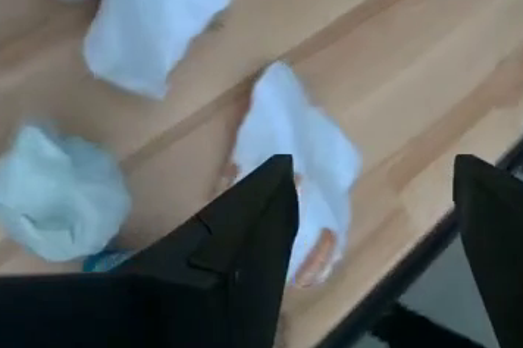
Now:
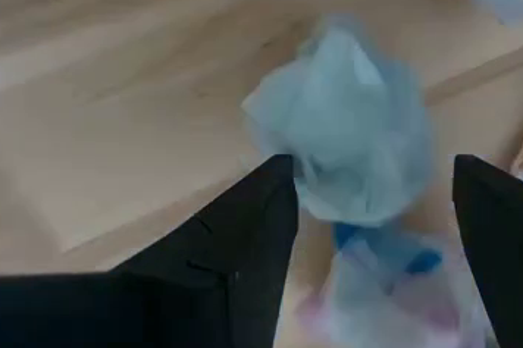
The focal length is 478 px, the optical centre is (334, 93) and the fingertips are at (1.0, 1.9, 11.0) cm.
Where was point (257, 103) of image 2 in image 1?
out of view
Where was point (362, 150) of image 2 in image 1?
[63, 201]
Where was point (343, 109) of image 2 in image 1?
[41, 177]
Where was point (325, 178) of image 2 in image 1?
[45, 229]
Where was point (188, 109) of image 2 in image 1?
out of view
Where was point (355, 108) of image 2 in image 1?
[50, 174]
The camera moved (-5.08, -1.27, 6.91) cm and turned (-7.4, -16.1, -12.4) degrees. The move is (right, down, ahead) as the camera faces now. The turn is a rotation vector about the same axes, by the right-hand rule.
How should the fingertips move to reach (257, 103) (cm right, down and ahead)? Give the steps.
Match in image 1: out of view, so can't triangulate
Estimated depth ≈ 11.2 cm
Right of the camera = (x - centre x) × depth / focal length = (257 - 334) × 11.2 / 478 = -1.8 cm
Down from the camera = (y - centre y) × depth / focal length = (103 - 93) × 11.2 / 478 = 0.2 cm
Offset = (right, down, depth) - fingertips = (-1.8, 0.2, 11.2) - (1.0, 1.9, 11.0) = (-2.8, -1.7, 0.2) cm
Between the fingers? maybe
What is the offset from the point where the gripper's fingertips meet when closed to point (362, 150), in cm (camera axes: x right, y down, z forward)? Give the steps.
Match in image 1: (63, 201)
Lens distortion: small
With the camera's turn undone = (63, 201) rotated by (7.4, 16.1, 12.4) degrees = (213, 90)
Disparity in x = 213 - 362 = -149 px
Pixels from centre = 213 - 334 = -121 px
Depth = (focal length × move right - pixels from centre × move ahead) / disparity = (478 × (-5.08) - (-121) × 6.91) / (-149) = (-2428.24 - (-836.11)) / (-149) = -1592.13 / (-149) = 10.7 cm
Right of the camera = (x - centre x) × depth / focal length = (362 - 334) × 10.7 / 478 = 0.6 cm
Down from the camera = (y - centre y) × depth / focal length = (150 - 93) × 10.7 / 478 = 1.3 cm
Offset = (right, down, depth) - fingertips = (0.6, 1.3, 10.7) - (1.0, 1.9, 11.0) = (-0.4, -0.6, -0.3) cm
Between the fingers? yes
